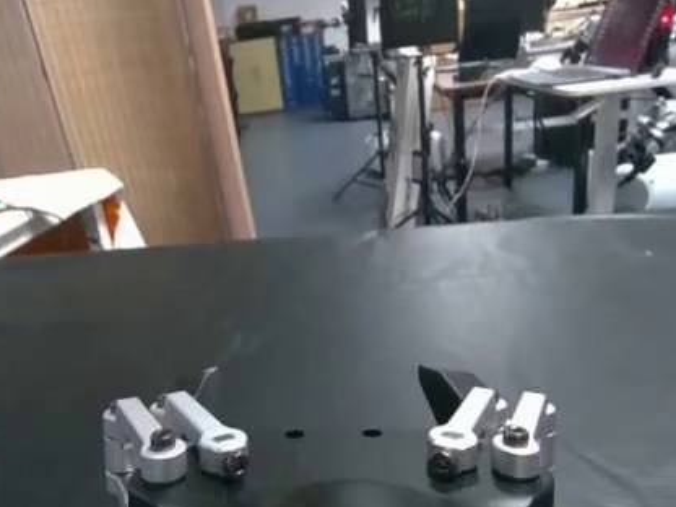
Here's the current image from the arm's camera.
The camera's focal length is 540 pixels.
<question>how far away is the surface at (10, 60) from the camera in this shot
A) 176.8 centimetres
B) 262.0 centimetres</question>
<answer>A</answer>
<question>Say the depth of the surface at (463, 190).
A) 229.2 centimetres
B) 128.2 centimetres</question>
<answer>A</answer>
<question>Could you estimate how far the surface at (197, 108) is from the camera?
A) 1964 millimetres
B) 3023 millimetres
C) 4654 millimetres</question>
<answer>A</answer>
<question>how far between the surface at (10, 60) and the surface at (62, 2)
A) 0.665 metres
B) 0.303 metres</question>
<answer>B</answer>
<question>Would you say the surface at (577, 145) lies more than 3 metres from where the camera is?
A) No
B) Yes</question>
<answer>A</answer>
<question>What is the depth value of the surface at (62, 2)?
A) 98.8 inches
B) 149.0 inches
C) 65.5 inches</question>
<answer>C</answer>
